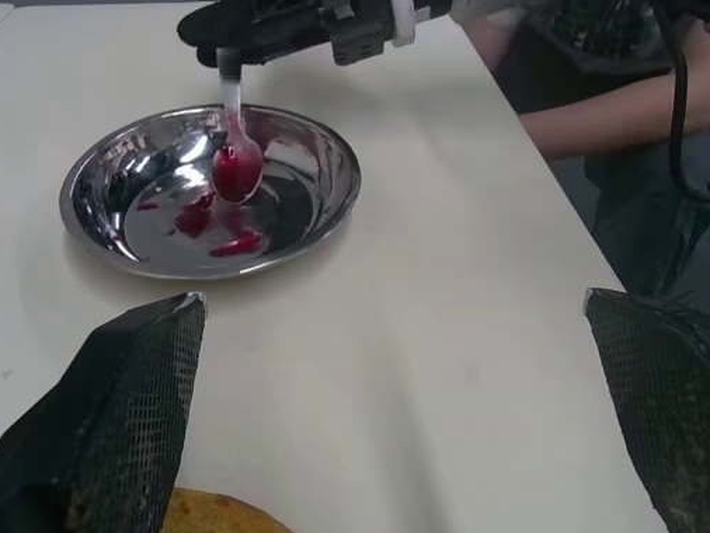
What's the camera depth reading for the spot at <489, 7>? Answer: Approx. 11.8 inches
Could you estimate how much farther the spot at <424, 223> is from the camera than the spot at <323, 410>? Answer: Approx. 3.2 inches
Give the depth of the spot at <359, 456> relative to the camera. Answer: Approx. 7.5 inches
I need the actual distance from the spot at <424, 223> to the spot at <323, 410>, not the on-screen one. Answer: Approx. 4.7 inches
